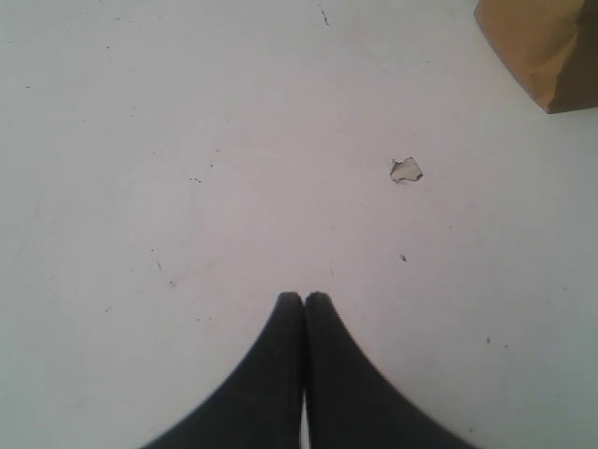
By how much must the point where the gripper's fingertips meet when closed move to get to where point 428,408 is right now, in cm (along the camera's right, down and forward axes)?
(5.6, 5.9, 8.6)

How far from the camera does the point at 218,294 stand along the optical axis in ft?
0.828

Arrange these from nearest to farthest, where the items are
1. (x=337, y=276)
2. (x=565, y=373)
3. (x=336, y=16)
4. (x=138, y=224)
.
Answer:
1. (x=565, y=373)
2. (x=337, y=276)
3. (x=138, y=224)
4. (x=336, y=16)

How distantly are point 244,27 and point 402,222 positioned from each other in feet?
0.891

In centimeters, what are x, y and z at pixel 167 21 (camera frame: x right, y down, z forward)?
(-13.1, -18.3, 46.5)

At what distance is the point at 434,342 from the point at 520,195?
0.116m

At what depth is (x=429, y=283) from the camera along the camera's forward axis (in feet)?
0.808

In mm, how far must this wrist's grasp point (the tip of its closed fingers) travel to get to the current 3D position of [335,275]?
137

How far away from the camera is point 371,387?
7.5 centimetres

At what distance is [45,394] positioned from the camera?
8.80 inches

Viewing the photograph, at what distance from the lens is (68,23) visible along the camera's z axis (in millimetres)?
480

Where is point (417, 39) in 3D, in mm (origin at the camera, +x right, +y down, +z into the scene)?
(104, -144, 407)

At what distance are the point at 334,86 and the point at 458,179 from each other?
132 millimetres

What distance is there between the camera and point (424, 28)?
1.370ft

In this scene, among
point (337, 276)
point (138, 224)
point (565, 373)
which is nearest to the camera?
point (565, 373)

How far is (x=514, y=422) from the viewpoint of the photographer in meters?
0.198

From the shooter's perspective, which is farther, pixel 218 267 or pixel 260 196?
pixel 260 196

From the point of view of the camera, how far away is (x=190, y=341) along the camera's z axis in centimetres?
23.5

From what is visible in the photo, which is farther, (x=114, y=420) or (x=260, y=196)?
(x=260, y=196)

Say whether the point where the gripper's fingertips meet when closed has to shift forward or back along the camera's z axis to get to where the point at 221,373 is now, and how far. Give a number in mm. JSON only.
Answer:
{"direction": "forward", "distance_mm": 103}

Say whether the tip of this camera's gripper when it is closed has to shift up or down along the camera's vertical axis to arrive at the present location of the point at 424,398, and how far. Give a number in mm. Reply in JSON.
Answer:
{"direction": "down", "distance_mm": 56}

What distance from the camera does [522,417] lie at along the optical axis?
200mm

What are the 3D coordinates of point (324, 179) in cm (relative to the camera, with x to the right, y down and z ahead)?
(1.7, -1.6, 30.5)

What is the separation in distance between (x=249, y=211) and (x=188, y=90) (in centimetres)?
14.9

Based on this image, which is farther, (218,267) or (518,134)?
(518,134)

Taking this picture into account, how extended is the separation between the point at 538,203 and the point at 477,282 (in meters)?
0.072

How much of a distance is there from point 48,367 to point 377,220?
0.193 meters
